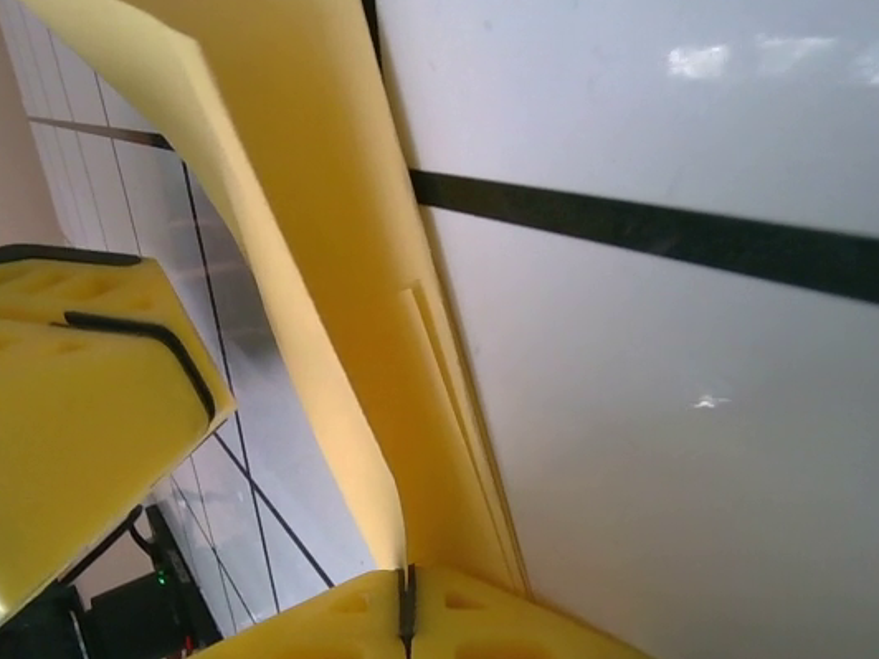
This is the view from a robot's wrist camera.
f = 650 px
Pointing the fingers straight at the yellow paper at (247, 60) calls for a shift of 1.8 centimeters left and 7.1 centimeters up.
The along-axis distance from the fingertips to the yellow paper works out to 0.8 centimeters.
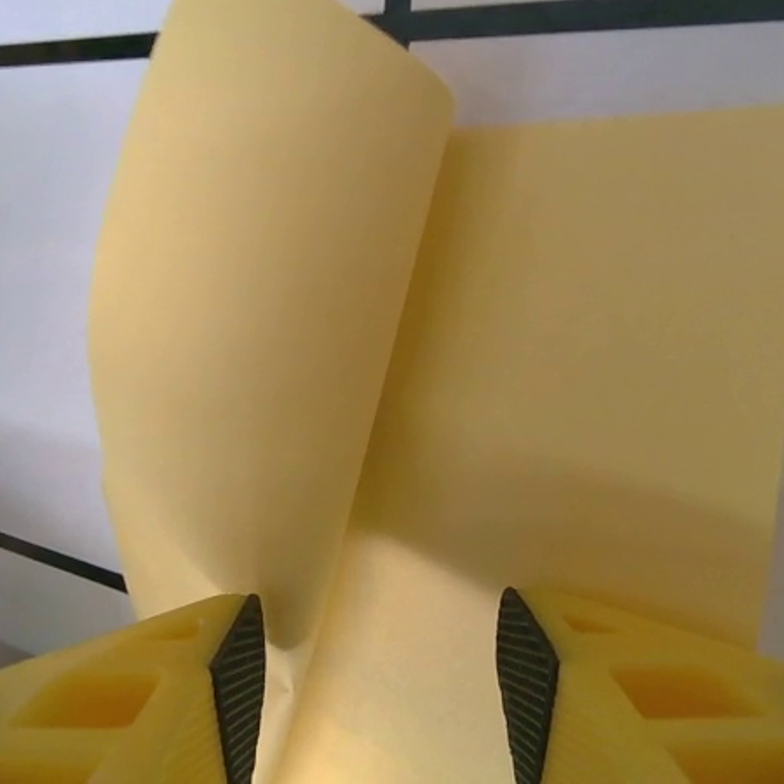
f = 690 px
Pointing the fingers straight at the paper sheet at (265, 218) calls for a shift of 1.5 centimeters left and 5.1 centimeters up.
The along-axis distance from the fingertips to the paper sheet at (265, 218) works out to 2.0 centimeters.
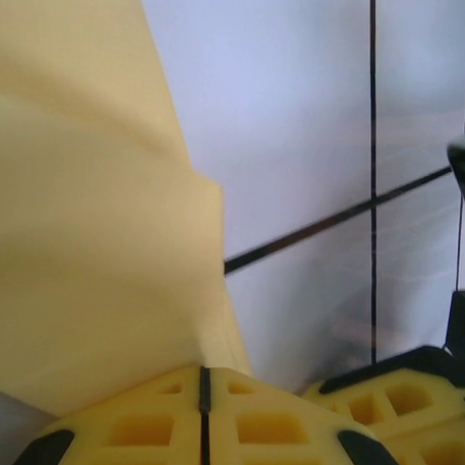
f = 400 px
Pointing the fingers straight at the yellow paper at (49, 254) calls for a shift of 2.7 centimeters left and 3.9 centimeters up.
